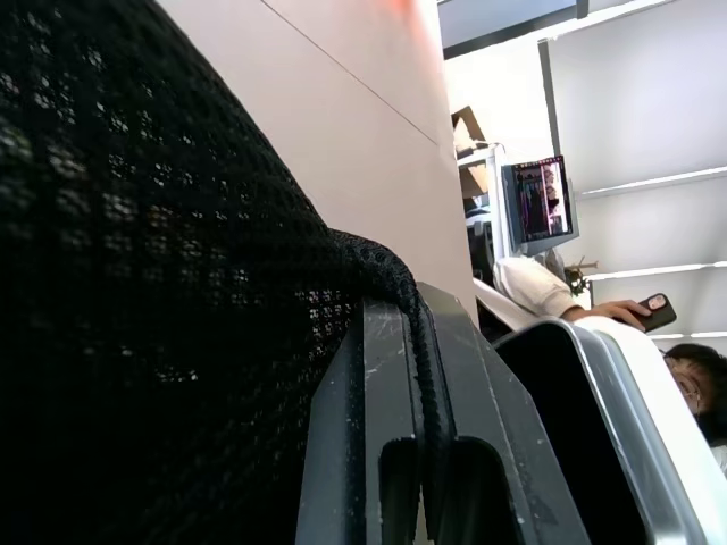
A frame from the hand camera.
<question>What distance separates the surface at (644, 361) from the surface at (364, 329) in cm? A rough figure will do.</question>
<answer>Approximately 6 cm</answer>
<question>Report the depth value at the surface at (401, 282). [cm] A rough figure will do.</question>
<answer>Approximately 8 cm</answer>
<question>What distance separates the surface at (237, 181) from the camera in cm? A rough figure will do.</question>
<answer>Approximately 7 cm</answer>
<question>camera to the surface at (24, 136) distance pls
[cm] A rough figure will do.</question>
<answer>Approximately 6 cm</answer>
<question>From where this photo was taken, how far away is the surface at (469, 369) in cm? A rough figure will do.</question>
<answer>Approximately 7 cm</answer>
